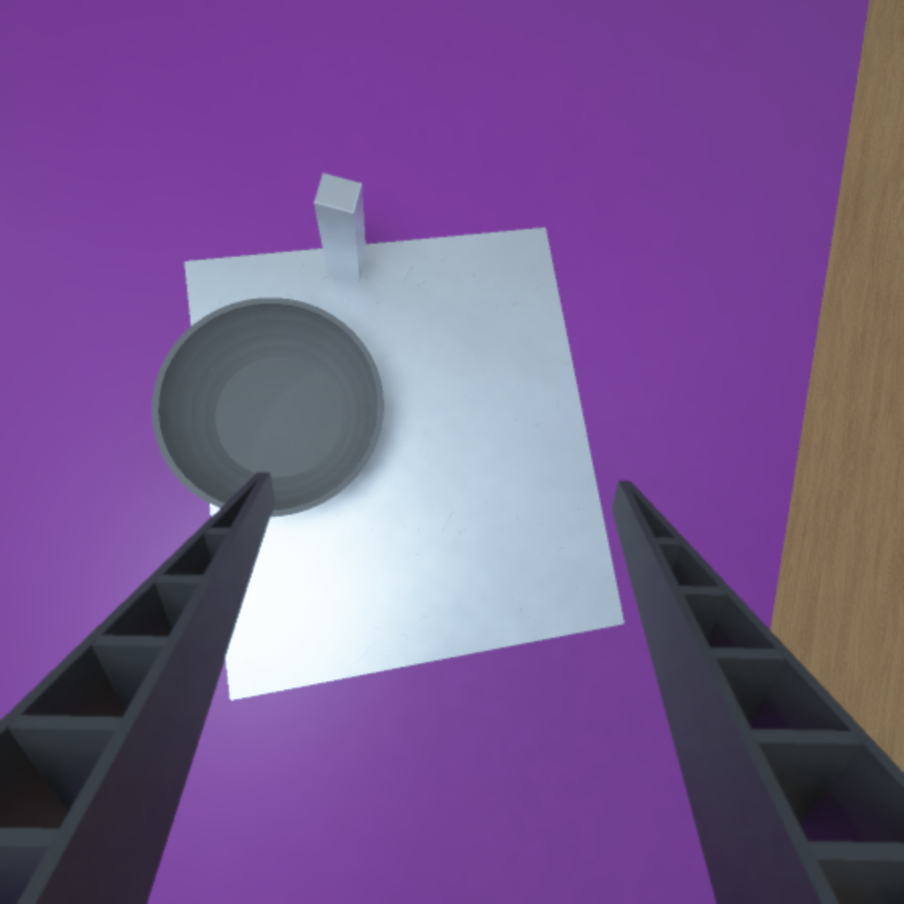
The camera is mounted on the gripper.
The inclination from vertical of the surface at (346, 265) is 0 deg.
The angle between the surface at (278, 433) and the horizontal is 0 deg.
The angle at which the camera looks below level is 79 deg.
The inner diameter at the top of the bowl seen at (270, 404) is 12.3 centimeters.
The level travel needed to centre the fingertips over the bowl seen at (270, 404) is 10.6 centimeters.
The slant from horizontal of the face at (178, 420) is 55 deg.
